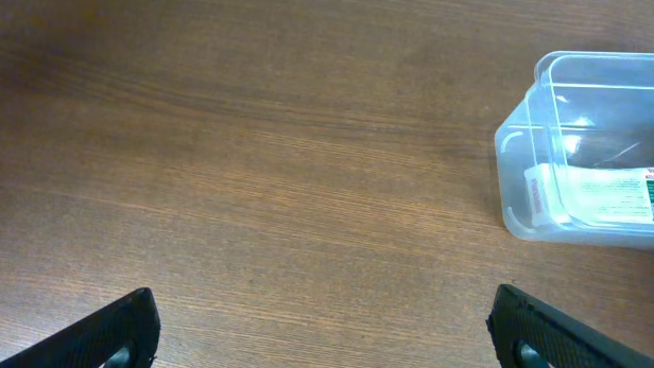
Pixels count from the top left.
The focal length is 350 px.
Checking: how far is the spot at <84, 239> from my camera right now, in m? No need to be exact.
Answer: 0.31 m
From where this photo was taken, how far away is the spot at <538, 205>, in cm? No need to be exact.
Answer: 27 cm
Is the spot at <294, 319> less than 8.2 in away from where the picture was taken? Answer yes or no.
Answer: No
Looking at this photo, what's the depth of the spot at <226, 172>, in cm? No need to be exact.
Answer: 33 cm
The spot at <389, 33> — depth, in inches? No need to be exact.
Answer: 15 in
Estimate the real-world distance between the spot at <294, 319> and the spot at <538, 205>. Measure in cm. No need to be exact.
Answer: 22 cm
